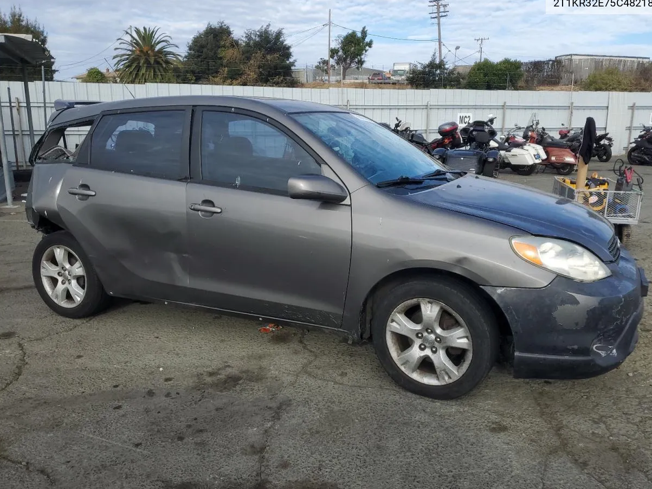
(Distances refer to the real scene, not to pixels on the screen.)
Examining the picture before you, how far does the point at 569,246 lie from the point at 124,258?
9.88 ft

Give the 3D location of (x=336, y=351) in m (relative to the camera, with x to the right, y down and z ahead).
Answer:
(0.08, 0.77, 4.14)

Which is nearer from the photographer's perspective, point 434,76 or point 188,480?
point 188,480

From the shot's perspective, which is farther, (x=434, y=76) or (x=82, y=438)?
(x=434, y=76)

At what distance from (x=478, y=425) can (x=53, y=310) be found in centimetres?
354

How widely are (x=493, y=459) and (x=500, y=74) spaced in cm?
3582

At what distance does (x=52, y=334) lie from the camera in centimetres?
445

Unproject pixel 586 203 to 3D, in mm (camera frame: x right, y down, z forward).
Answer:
(2873, -458, 6343)

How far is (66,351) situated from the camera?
4133 mm

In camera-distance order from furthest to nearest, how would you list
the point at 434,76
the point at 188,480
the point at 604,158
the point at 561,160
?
1. the point at 434,76
2. the point at 604,158
3. the point at 561,160
4. the point at 188,480

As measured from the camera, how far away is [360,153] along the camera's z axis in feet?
12.5

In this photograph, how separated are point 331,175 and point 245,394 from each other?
143 cm

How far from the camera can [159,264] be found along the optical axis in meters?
4.09

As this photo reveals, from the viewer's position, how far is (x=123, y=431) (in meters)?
3.09

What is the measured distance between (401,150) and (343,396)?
191 cm

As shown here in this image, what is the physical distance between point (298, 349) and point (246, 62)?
110 feet

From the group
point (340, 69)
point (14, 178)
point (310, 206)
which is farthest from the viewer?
point (340, 69)

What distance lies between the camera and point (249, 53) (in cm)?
3783

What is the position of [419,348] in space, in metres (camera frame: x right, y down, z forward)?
(0.54, 0.61, 3.35)

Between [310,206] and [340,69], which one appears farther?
[340,69]

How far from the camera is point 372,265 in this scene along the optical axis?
3355mm

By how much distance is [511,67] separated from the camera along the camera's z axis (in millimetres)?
40460

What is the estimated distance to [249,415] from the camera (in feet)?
10.6
